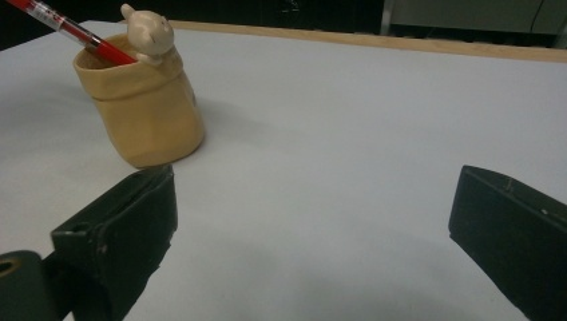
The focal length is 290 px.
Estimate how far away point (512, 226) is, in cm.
6.4
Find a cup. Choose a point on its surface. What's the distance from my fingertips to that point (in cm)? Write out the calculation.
Where the fingertips would meet: pixel (306, 177), depth ≈ 11.2 cm
Cup: pixel (143, 114), depth ≈ 19.5 cm
Forward = object depth - fingertip depth = 19.5 - 11.2 = 8.3 cm
Right of the fingertips ≈ -10.3 cm
Down from the fingertips ≈ -3.7 cm
Total distance = √(forward² + right² + down²) = √(8.3² + (-10.3)² + (-3.7)²) = 13.7 cm
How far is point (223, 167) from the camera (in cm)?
21.7
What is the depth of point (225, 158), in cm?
22.5
